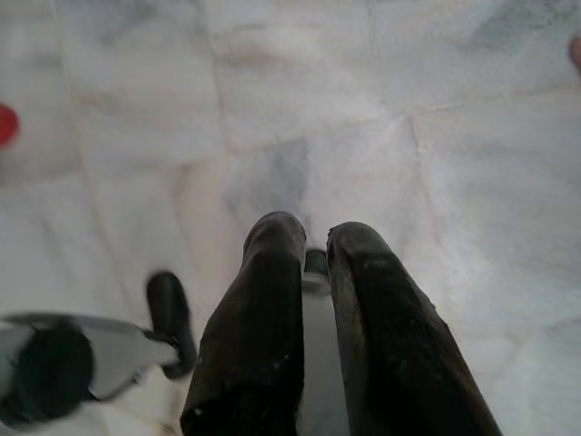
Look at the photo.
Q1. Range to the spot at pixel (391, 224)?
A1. roughly 25.0 in

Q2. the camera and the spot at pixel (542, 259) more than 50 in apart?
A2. no

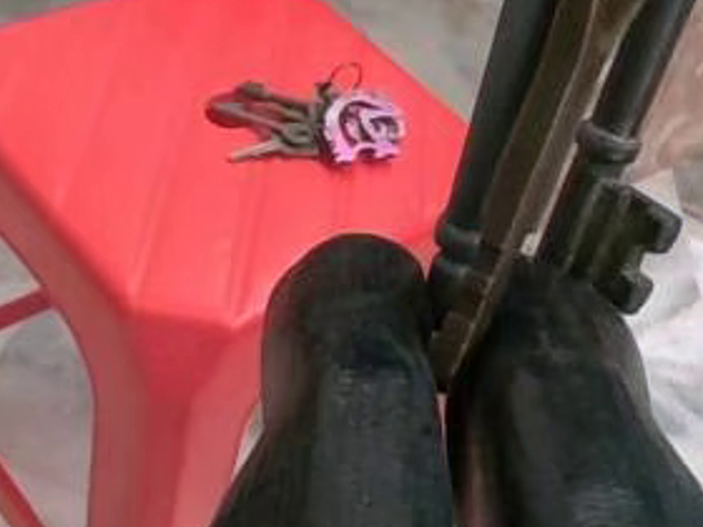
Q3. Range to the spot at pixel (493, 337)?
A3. roughly 3.4 in

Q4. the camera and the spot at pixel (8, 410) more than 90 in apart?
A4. no

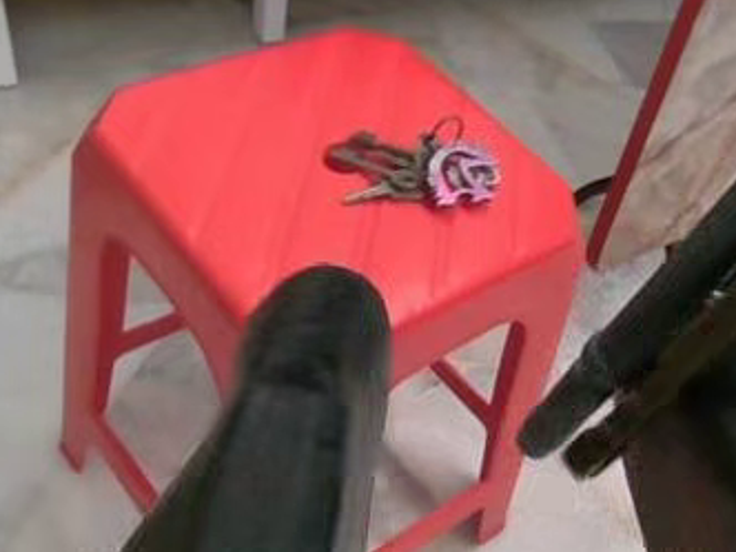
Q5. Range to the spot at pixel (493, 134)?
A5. roughly 26.2 in

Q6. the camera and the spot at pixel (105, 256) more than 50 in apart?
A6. no

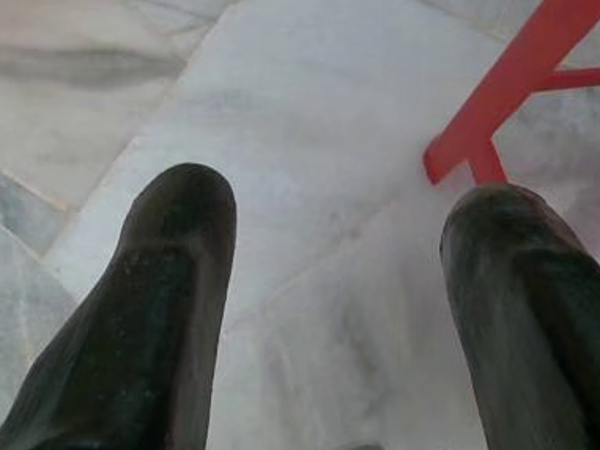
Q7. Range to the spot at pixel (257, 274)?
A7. roughly 26.0 in

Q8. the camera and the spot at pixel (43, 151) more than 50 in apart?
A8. no

